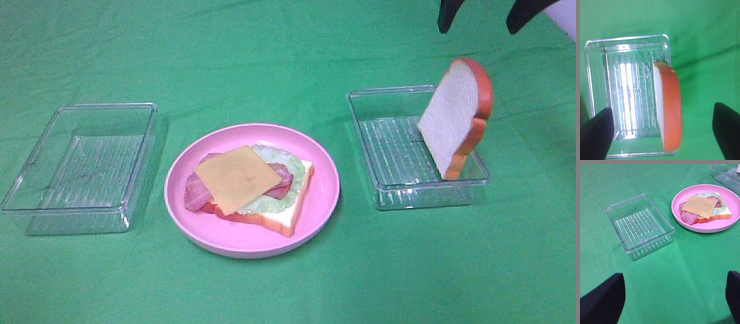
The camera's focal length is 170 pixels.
Is the open-faced sandwich at (704, 209) left or right of the gripper, and by how much in meters? Answer: 0.094 m right
How far does the TCP still need to travel forward to reach the level of the open-faced sandwich at (704, 209) in meters? Answer: approximately 0.394 m
